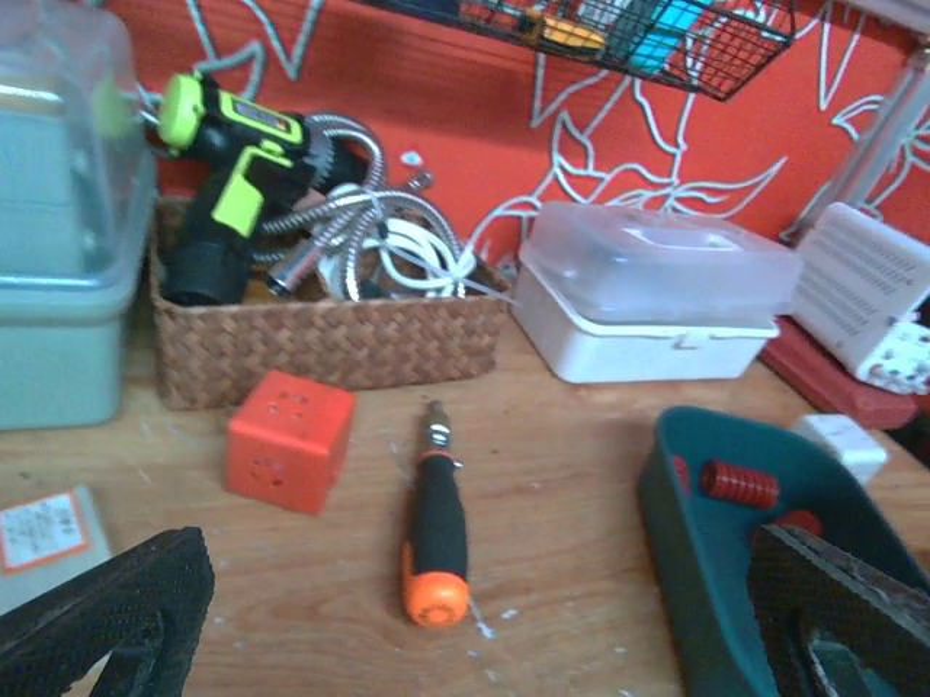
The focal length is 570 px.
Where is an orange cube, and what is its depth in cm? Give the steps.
Location: (288, 429)
Edge pixels: (269, 502), (305, 379)
Size in the image = sqrt((305 - 269)^2 + (502 - 379)^2) = 128 px
Physical size ≈ 7.7 cm
Distance = focal length * physical size / size in the image = 570 * 7.7 / 128 = 34.3 cm
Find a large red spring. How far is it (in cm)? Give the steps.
Location: (728, 482)
Edge pixels: (701, 475), (778, 496)
Size in the image = sqrt((778 - 701)^2 + (496 - 475)^2) = 80 px
Physical size ≈ 6.1 cm
Distance = focal length * physical size / size in the image = 570 * 6.1 / 80 = 43.5 cm
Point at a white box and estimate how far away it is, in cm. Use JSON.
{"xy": [586, 352], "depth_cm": 51.8}
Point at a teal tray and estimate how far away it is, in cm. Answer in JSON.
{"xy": [695, 565], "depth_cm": 31.8}
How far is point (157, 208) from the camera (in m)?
0.460
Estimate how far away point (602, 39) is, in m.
0.409
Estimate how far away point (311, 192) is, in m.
0.466
